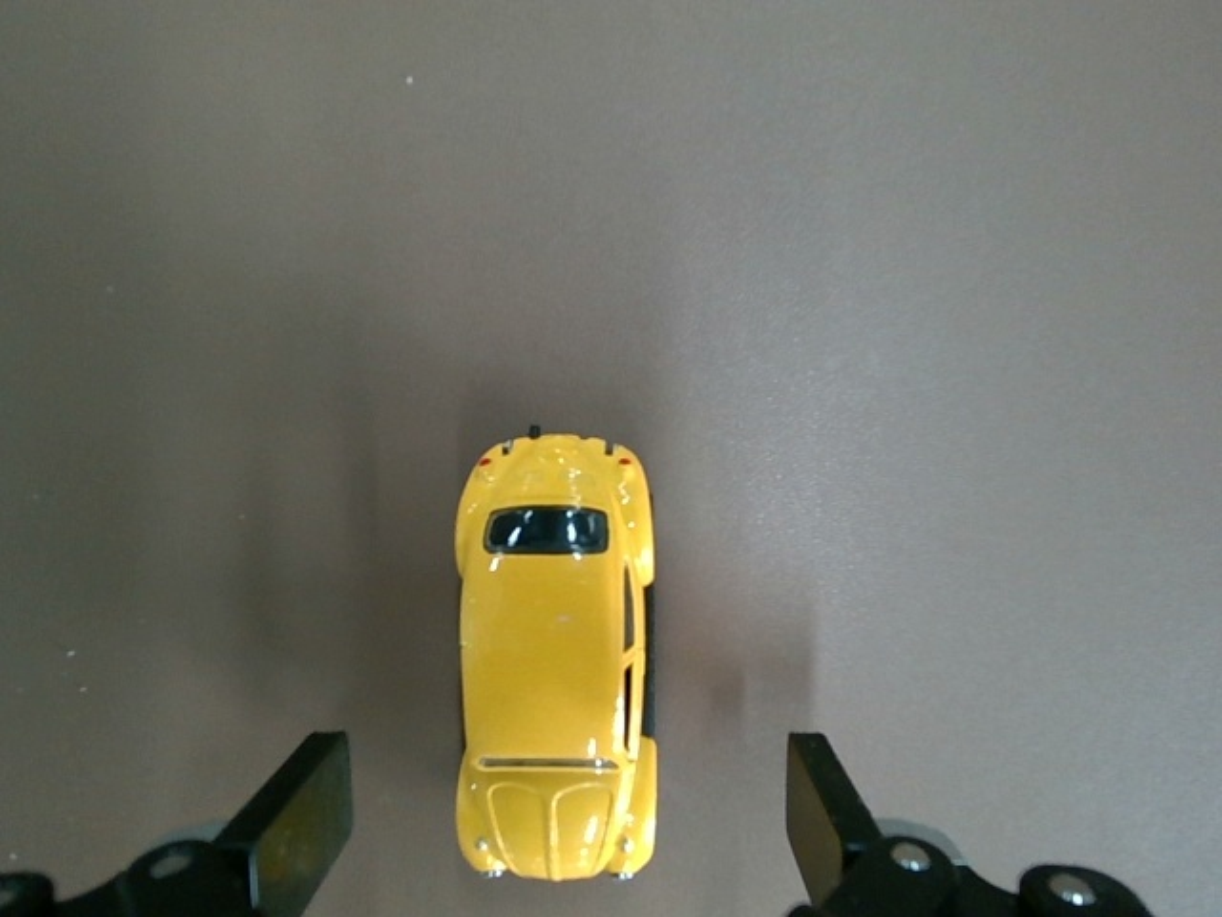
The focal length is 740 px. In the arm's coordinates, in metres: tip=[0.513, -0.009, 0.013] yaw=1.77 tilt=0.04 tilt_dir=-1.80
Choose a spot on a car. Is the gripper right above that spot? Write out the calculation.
Car: at (554, 660)
Where the gripper would land: (570, 746)
Gap right in the picture ≈ -0.001 m
Gap up in the picture ≈ 0.024 m
Picture right, in the arm's axes = (cos(yaw), sin(yaw)) = (cos(1.77), sin(1.77)) = (-0.198, 0.980)
Picture up, in the arm's axes = (-sin(yaw), cos(yaw)) = (-0.980, -0.198)
Move = gap right · picture right + gap up · picture up = -0.001 · (-0.198, 0.980) + 0.024 · (-0.980, -0.198) = (-0.023, -0.006) m
New position = tip + move = (0.513, -0.009) + (-0.023, -0.006) = (0.490, -0.015) m
Length of the move = √((-0.023)² + (-0.006)²) = 0.024 m
Lined up (within 0.02 m)? 0.024 ≥ 0.02, so no
